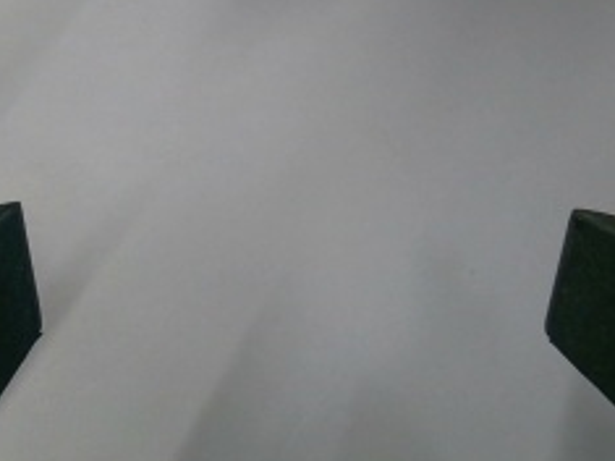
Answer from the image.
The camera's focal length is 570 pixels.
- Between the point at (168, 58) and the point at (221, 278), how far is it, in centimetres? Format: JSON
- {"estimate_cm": 10.3}
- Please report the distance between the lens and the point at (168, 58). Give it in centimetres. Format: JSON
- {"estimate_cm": 21.6}
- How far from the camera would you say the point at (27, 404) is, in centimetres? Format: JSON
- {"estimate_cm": 14.1}
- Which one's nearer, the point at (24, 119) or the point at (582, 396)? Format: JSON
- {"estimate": "point at (582, 396)"}
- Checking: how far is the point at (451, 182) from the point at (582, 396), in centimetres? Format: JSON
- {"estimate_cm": 6.7}
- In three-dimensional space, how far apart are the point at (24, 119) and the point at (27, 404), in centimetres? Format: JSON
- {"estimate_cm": 11.3}
